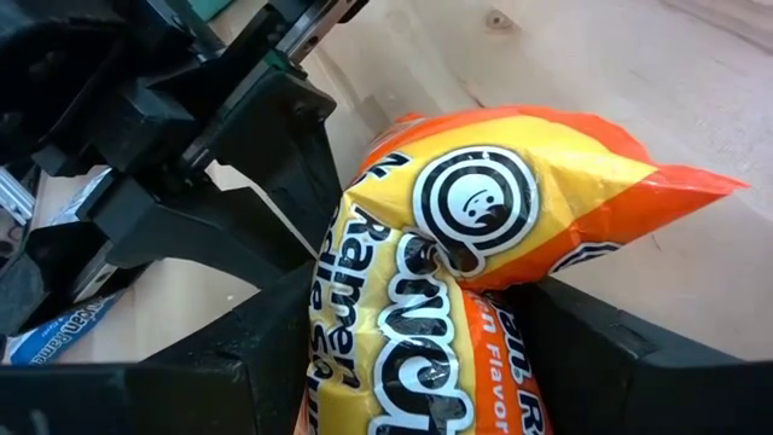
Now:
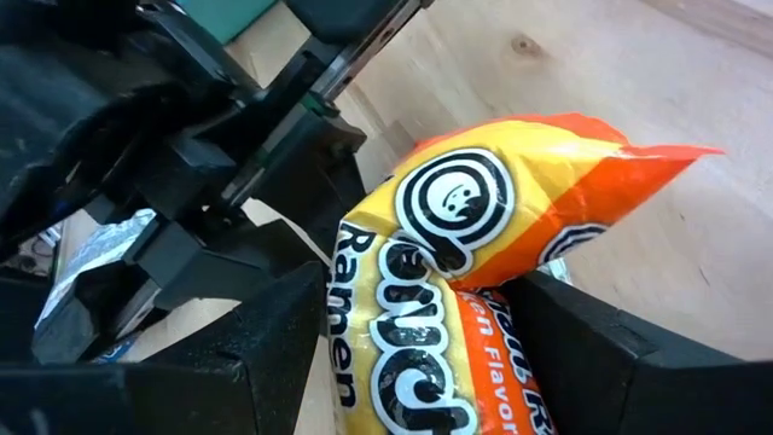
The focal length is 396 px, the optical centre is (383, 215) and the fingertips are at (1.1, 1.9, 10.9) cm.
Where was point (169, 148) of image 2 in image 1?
[121, 96]
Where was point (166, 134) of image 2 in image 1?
[119, 84]
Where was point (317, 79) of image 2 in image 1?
[282, 37]
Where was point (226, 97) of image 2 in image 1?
[185, 49]
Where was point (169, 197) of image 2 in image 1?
[122, 149]
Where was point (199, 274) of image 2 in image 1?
[157, 231]
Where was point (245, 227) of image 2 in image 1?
[208, 190]
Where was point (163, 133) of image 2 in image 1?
[116, 83]
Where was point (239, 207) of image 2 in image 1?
[203, 170]
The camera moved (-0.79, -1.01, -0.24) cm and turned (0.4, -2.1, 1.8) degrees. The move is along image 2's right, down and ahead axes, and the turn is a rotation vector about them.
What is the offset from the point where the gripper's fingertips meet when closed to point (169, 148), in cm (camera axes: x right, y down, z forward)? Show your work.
Same point in image 1: (121, 96)
Lens distortion: small
Corrected for the turn = (121, 96) rotated by (-0.4, 2.1, -1.8) degrees = (138, 110)
Disparity in y = 110 - 148 = -38 px
Pixels from centre = 110 - 215 = -105 px
Depth = (focal length · move down - pixels from centre · move ahead) / disparity = (396 · (-1.01) - (-105) · (-0.24)) / (-38) = (-399.96 - 25.2) / (-38) = -425.16 / (-38) = 11.2 cm
Right of the camera = (x - centre x) · depth / focal length = (169 - 383) · 11.2 / 396 = -6.1 cm
Down from the camera = (y - centre y) · depth / focal length = (148 - 215) · 11.2 / 396 = -1.9 cm
Offset = (right, down, depth) - fingertips = (-6.1, -1.9, 11.2) - (1.1, 1.9, 10.9) = (-7.2, -3.8, 0.3) cm
Between the fingers? no
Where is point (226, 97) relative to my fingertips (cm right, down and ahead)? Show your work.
Same point in image 1: (185, 49)
Lens distortion: small
Corrected for the turn = (185, 49) rotated by (-0.4, 2.1, -1.8) degrees = (198, 61)
Disparity in y = 61 - 97 = -36 px
Pixels from centre = 61 - 215 = -154 px
Depth = (focal length · move down - pixels from centre · move ahead) / disparity = (396 · (-1.01) - (-154) · (-0.24)) / (-36) = (-399.96 - 36.96) / (-36) = -436.92 / (-36) = 12.1 cm
Right of the camera = (x - centre x) · depth / focal length = (226 - 383) · 12.1 / 396 = -4.8 cm
Down from the camera = (y - centre y) · depth / focal length = (97 - 215) · 12.1 / 396 = -3.6 cm
Offset = (right, down, depth) - fingertips = (-4.8, -3.6, 12.1) - (1.1, 1.9, 10.9) = (-5.9, -5.5, 1.2) cm
Between the fingers? no
